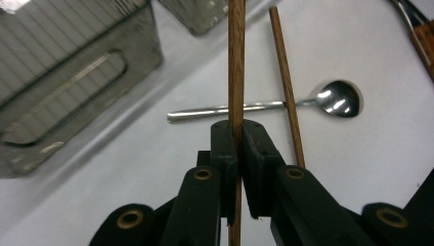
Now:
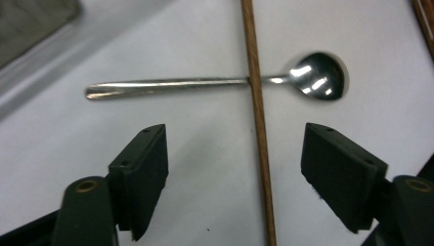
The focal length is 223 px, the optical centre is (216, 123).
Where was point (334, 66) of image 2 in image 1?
[350, 90]
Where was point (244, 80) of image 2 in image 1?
[281, 104]
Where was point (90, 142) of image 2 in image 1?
[172, 154]
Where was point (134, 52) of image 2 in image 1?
[200, 87]
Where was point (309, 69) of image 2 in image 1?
[330, 93]
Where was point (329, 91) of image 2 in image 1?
[347, 110]
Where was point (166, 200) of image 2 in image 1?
hidden
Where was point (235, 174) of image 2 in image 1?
hidden
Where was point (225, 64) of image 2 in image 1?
[266, 92]
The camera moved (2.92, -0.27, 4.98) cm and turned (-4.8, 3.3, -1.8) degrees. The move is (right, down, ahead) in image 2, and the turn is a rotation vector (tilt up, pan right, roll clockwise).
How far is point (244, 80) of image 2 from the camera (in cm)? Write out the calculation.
Match in image 1: (281, 104)
Lens distortion: small
Without the rotation = (281, 104) rotated by (4.8, -3.3, 1.8) degrees = (269, 87)
Shift in x = 269 - 244 = 25 px
Pixels from centre = 269 - 216 = 53 px
Depth = (focal length * move right - pixels from centre * move ahead) / shift = (223 * 2.92 - 53 * 4.98) / 25 = (651.16 - 263.94) / 25 = 387.22 / 25 = 15.5 cm
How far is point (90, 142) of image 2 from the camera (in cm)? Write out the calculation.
Match in image 1: (172, 154)
Lens distortion: small
Without the rotation = (172, 154) rotated by (4.8, -3.3, 1.8) degrees = (158, 134)
Shift in x = 158 - 90 = 68 px
Pixels from centre = 158 - 216 = -58 px
Depth = (focal length * move right - pixels from centre * move ahead) / shift = (223 * 2.92 - (-58) * 4.98) / 68 = (651.16 - (-288.84)) / 68 = 940 / 68 = 13.8 cm
